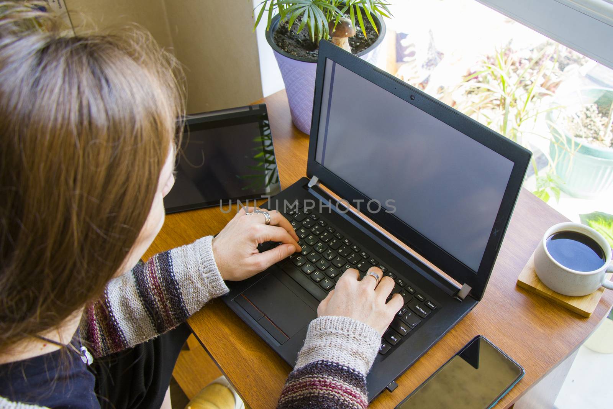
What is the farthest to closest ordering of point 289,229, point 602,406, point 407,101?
point 602,406
point 289,229
point 407,101

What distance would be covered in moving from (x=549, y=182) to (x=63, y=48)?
107 cm

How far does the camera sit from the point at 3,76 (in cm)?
38

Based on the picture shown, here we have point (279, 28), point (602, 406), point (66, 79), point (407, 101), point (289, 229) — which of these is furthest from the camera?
point (602, 406)

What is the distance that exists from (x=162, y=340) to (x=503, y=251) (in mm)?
570

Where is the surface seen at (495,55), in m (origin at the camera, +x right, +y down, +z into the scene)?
(0.43, -0.34, 1.13)

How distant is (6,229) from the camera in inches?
15.9

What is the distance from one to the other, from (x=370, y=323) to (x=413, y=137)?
26 centimetres

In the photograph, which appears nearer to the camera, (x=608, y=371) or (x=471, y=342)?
(x=471, y=342)

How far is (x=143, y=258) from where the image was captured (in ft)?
2.69

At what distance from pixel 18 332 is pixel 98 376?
32 cm

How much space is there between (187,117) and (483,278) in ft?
1.70

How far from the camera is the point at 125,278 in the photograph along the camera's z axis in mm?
709

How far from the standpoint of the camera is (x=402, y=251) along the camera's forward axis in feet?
2.52

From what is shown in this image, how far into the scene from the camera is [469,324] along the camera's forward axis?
0.70 meters

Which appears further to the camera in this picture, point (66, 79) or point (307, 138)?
point (307, 138)

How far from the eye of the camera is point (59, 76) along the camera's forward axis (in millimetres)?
387

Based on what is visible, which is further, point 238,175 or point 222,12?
point 222,12

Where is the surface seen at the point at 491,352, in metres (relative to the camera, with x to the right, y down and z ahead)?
(0.25, 0.20, 0.66)

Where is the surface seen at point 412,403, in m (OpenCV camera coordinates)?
(0.13, 0.25, 0.62)

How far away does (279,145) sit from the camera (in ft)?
3.26

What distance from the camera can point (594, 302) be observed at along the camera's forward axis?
702mm

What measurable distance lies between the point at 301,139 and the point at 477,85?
46cm
